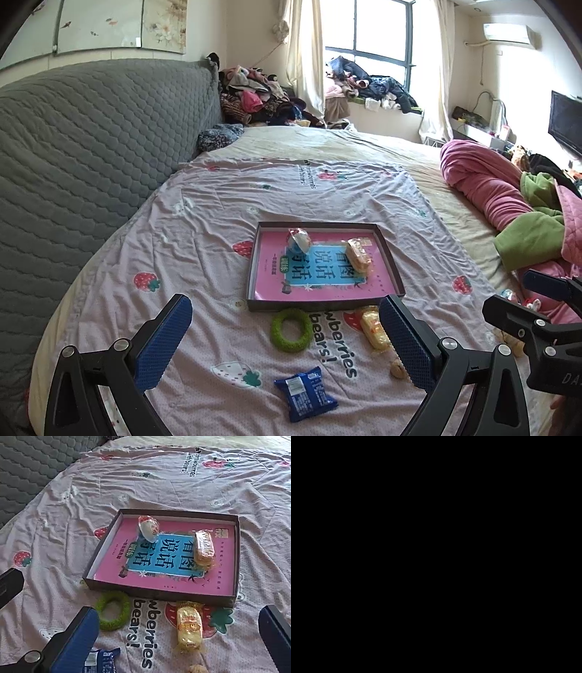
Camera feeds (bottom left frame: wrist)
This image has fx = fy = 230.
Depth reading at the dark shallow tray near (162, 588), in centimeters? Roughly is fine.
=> 44
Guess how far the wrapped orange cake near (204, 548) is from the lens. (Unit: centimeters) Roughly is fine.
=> 46
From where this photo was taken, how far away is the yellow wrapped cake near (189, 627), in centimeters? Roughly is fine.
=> 35
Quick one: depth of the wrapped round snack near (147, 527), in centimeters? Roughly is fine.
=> 51
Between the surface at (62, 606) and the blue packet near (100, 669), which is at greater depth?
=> surface at (62, 606)
